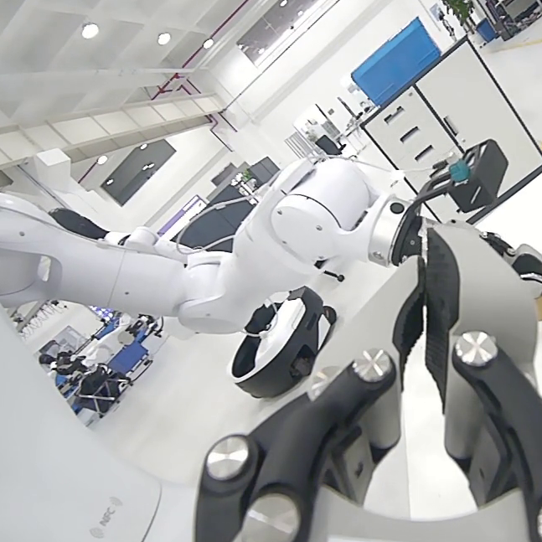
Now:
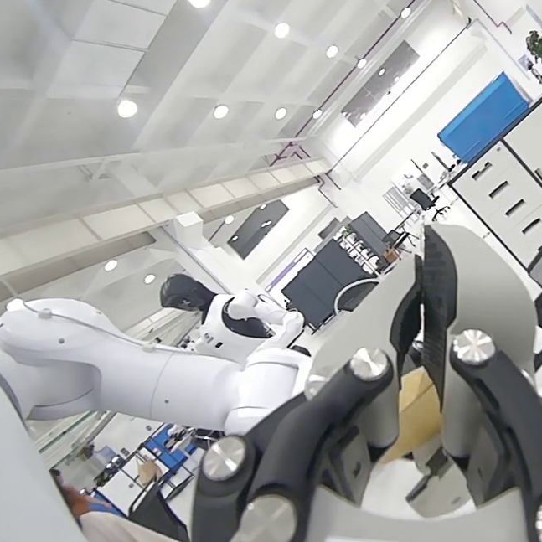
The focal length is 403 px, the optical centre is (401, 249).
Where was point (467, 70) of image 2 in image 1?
[380, 11]
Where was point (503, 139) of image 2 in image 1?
[415, 84]
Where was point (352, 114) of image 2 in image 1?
[249, 47]
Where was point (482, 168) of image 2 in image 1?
[394, 112]
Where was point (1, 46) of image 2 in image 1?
out of view
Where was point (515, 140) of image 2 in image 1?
[426, 86]
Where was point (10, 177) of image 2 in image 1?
out of view
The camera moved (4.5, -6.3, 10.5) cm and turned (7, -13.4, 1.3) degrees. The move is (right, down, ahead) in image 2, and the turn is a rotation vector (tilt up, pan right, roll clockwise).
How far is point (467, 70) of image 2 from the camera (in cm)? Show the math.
Match in image 1: (380, 11)
Lens distortion: small
Without the rotation = (380, 11) rotated by (-7, 13.4, -1.3) degrees = (469, 70)
Disparity in x = 469 - 467 = 2 px, too small to triangulate
Depth by eye ≈ 612.0 cm
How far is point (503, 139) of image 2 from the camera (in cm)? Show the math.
Match in image 1: (415, 84)
Lens distortion: small
Without the rotation = (415, 84) rotated by (-7, 13.4, -1.3) degrees = (506, 133)
Disparity in y = 133 - 139 = -6 px, too small to triangulate
Depth by eye ≈ 211.4 cm
